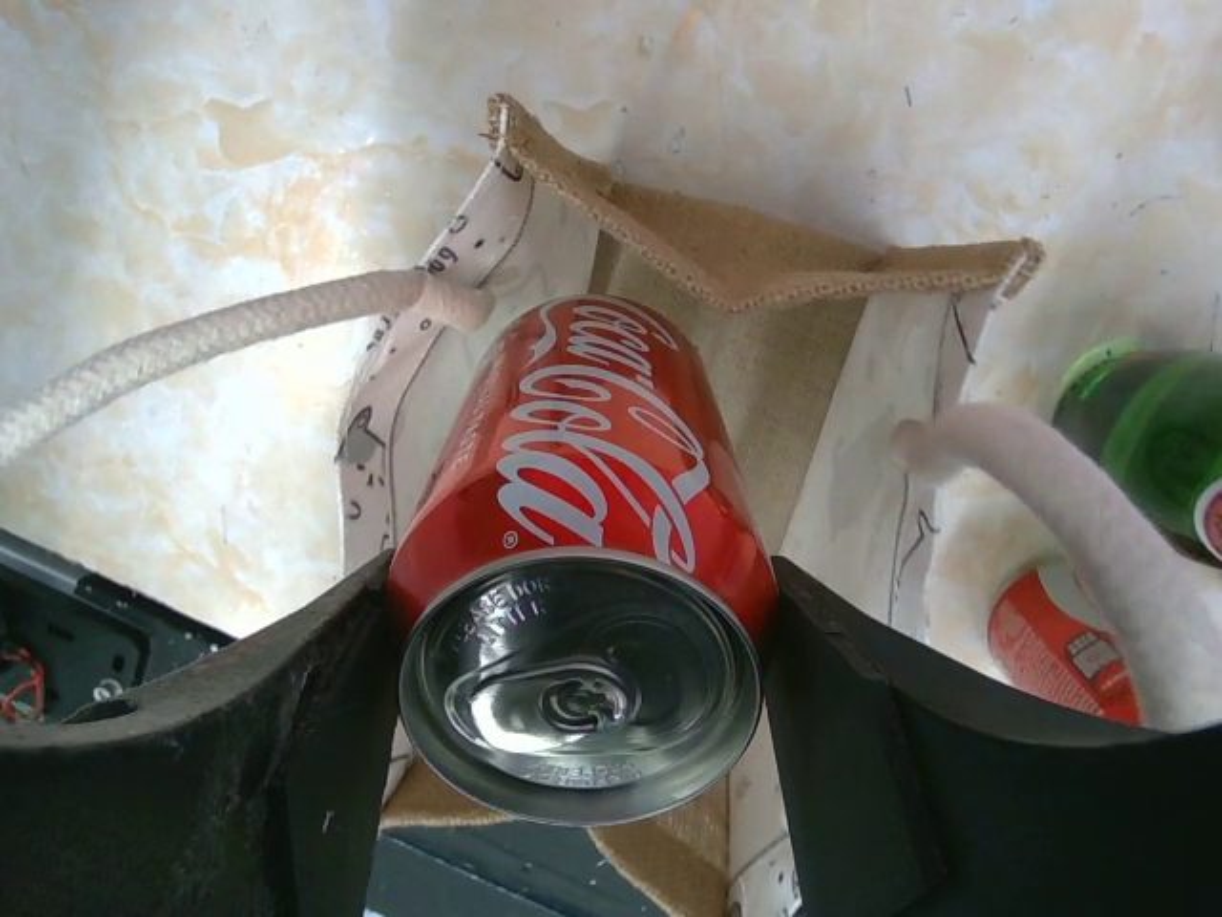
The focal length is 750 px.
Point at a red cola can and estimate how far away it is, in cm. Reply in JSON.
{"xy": [583, 583], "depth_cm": 10.1}
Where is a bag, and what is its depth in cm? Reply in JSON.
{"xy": [829, 339], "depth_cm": 31.5}
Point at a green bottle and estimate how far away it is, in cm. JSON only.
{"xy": [1138, 409], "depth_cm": 25.7}
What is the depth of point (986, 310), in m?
0.160
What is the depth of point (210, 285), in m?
0.347
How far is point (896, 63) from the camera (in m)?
0.287
